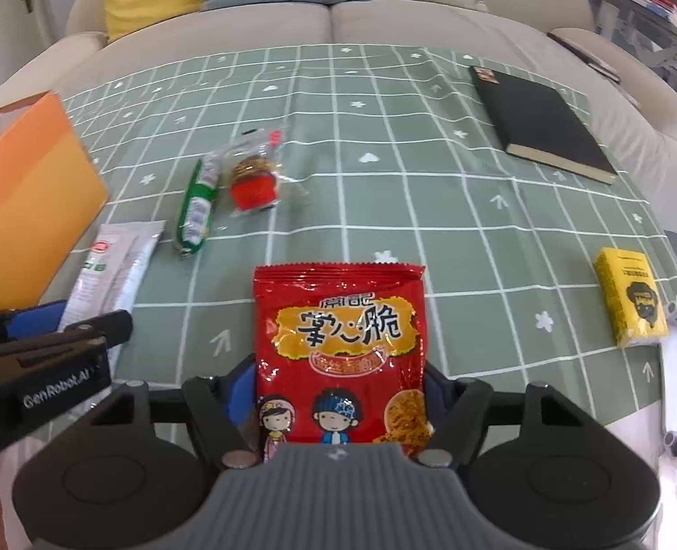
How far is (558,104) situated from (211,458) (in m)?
0.500

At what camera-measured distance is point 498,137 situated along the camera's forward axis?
0.282 meters

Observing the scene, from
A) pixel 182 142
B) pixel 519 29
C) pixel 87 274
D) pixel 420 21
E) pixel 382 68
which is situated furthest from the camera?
pixel 519 29

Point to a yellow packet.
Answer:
(631,302)

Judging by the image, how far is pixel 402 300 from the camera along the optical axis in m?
0.142

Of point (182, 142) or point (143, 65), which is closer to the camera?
point (182, 142)

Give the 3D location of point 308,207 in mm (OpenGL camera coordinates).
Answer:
(-21, 46, -223)

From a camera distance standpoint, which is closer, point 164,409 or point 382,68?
point 164,409

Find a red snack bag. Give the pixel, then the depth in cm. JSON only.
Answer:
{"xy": [340, 335], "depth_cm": 13.3}

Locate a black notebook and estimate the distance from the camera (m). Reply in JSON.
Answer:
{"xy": [540, 118], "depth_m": 0.299}

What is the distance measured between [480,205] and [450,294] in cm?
8.6

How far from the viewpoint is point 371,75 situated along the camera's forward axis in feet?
1.164

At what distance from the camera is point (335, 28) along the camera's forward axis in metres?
0.511

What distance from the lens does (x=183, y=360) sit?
0.540 ft

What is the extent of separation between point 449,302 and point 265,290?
0.105m

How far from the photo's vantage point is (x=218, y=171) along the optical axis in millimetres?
218

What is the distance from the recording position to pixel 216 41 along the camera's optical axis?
460 millimetres

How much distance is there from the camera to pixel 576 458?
0.047 meters

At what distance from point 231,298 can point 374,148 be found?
0.169 meters

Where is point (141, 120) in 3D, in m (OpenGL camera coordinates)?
(-0.236, 0.187, -0.317)
